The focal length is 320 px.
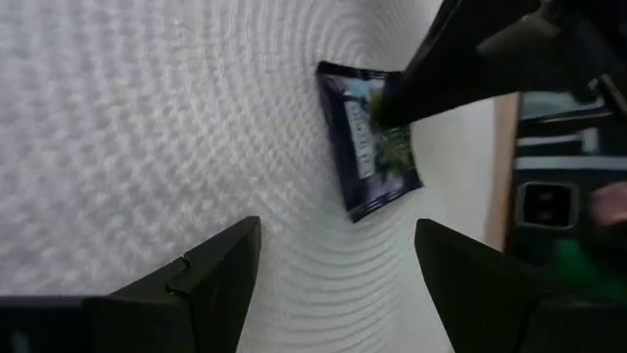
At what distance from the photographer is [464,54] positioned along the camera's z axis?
0.383ft

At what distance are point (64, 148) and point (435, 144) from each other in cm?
18.1

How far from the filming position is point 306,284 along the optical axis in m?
0.121

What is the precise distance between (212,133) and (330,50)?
0.065m

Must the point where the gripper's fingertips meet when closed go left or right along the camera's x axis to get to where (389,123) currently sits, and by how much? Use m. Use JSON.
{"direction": "right", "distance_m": 0.024}

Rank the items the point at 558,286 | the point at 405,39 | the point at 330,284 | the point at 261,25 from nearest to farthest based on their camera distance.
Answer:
the point at 558,286 < the point at 261,25 < the point at 330,284 < the point at 405,39

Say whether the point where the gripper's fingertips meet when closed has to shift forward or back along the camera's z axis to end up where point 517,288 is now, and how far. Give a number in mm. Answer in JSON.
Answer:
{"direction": "back", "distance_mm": 48}

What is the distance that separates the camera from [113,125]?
7.7 cm

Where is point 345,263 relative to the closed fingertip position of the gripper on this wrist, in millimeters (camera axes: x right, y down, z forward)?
(3, 17, 27)

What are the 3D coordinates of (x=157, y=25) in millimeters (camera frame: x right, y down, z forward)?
(-42, -41, 84)

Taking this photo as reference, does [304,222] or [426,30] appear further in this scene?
[426,30]

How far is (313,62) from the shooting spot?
12.4 cm

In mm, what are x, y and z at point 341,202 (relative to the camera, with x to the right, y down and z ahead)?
(11, 10, 135)

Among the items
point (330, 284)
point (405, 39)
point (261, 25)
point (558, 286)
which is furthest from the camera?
point (405, 39)

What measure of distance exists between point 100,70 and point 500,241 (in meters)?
0.318

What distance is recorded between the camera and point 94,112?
0.075 meters

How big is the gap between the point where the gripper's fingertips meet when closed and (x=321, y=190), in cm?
2.4

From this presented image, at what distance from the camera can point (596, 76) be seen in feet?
0.349

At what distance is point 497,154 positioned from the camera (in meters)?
0.280

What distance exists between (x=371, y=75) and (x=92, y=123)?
0.109 metres

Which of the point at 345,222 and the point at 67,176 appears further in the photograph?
the point at 345,222

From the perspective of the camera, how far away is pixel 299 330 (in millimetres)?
119

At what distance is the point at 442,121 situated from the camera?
0.202m

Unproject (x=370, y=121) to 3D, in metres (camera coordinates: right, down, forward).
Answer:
(0.025, -0.026, 0.142)
